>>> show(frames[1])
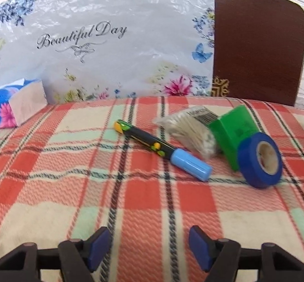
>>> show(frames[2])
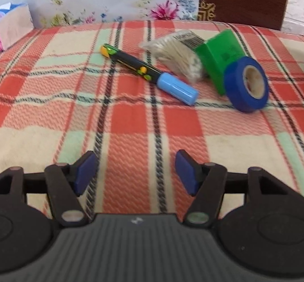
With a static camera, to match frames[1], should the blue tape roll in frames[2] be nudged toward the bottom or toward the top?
Toward the bottom.
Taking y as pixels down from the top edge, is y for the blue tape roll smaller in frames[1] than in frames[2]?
No.
